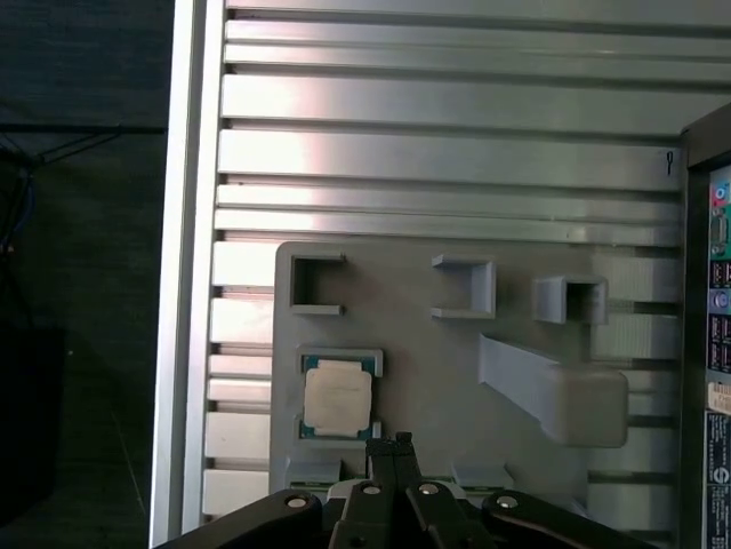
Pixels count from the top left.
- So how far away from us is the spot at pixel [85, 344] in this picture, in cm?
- roughly 116.9 cm
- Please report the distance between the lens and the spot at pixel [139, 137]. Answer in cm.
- roughly 119.7 cm
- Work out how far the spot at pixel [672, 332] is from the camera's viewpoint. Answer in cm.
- roughly 31.6 cm
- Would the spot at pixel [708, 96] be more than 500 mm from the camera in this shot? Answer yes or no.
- no
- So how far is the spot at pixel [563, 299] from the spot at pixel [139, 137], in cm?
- roughly 123.2 cm
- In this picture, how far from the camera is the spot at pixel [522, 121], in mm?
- roughly 321 mm
